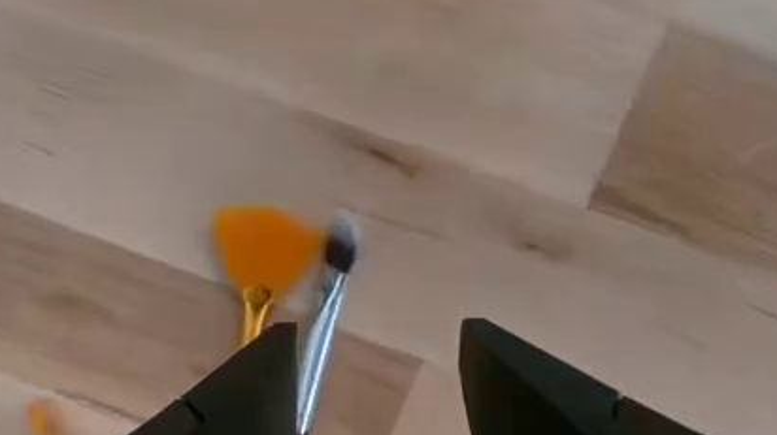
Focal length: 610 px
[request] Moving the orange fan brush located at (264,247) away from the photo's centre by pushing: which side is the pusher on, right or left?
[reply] right
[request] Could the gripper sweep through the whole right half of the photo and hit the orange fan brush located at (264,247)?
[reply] no
